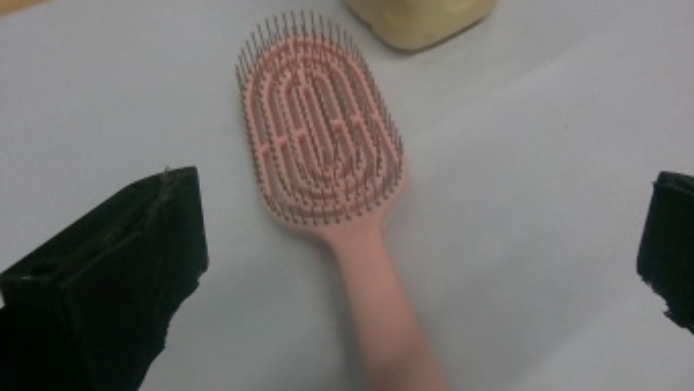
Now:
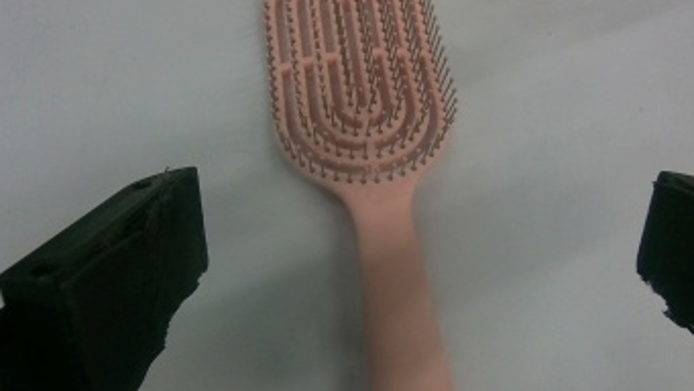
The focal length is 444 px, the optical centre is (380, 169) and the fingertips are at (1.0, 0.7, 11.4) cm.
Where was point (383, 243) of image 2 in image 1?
[361, 265]
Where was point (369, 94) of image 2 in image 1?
[334, 155]
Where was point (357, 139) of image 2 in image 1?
[328, 190]
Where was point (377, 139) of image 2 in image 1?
[345, 187]
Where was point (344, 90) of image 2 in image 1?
[314, 155]
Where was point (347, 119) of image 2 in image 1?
[318, 176]
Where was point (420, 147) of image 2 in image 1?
[381, 187]
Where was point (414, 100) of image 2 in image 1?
[371, 153]
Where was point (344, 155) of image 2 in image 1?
[320, 204]
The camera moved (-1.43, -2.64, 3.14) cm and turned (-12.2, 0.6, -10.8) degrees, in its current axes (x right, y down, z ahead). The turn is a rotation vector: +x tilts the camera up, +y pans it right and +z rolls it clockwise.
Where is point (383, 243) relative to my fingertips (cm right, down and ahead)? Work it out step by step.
In image 1: (361, 265)
Lens distortion: small
With the camera's turn undone = (361, 265) rotated by (12.2, -0.6, 10.8) degrees = (348, 164)
Parallax in y = 164 − 243 = -79 px
Pixels from centre = 164 − 169 = -5 px
Depth = (focal length × move down − pixels from centre × move ahead) ÷ parallax = (444 × (-2.64) − (-5) × 3.14) ÷ (-79) = (-1172.16 − (-15.7)) ÷ (-79) = -1156.46 ÷ (-79) = 14.6 cm
Right of the camera = (x − centre x) × depth ÷ focal length = (383 − 380) × 14.6 ÷ 444 = 0.1 cm
Down from the camera = (y − centre y) × depth ÷ focal length = (243 − 169) × 14.6 ÷ 444 = 2.4 cm
From the fingertips = (right, down, depth) − fingertips = (0.1, 2.4, 14.6) − (1.0, 0.7, 11.4) = (-0.9, 1.7, 3.2) cm
Between the fingers? no
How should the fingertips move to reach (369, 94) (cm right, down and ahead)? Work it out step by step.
In image 1: (334, 155)
Lens distortion: small
With the camera's turn undone = (334, 155) rotated by (12.2, -0.6, 10.8) degrees = (340, 49)
Parallax in y = 49 − 94 = -45 px
Pixels from centre = 49 − 169 = -120 px
Depth = (focal length × move down − pixels from centre × move ahead) ÷ parallax = (444 × (-2.64) − (-120) × 3.14) ÷ (-45) = (-1172.16 − (-376.8)) ÷ (-45) = -795.36 ÷ (-45) = 17.7 cm
Right of the camera = (x − centre x) × depth ÷ focal length = (369 − 380) × 17.7 ÷ 444 = -0.4 cm
Down from the camera = (y − centre y) × depth ÷ focal length = (94 − 169) × 17.7 ÷ 444 = -3.0 cm
From the fingertips = (right, down, depth) − fingertips = (-0.4, -3.0, 17.7) − (1.0, 0.7, 11.4) = (-1.4, -3.7, 6.3) cm
Between the fingers? no
